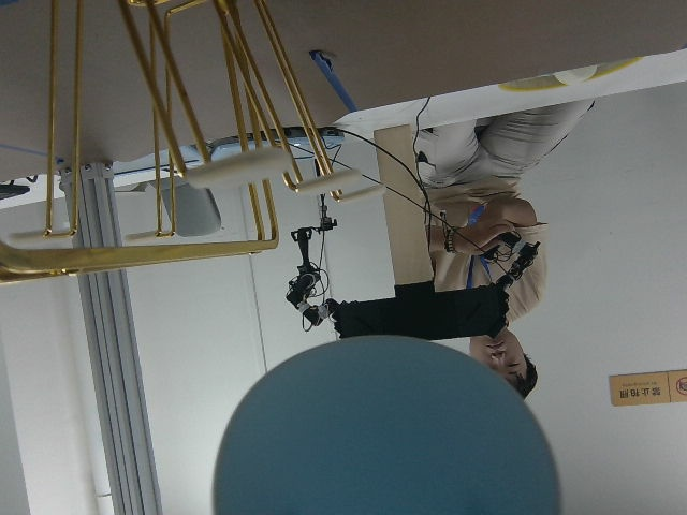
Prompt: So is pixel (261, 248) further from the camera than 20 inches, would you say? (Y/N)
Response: N.

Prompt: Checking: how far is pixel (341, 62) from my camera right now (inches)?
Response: 18.6 inches.

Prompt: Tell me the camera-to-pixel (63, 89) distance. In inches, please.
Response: 17.5 inches.

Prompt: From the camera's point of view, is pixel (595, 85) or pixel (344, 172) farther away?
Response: Pixel (595, 85).

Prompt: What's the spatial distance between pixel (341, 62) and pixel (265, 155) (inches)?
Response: 14.9 inches.

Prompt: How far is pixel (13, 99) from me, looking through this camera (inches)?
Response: 17.6 inches.

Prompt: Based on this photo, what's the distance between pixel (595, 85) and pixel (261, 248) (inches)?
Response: 43.0 inches.

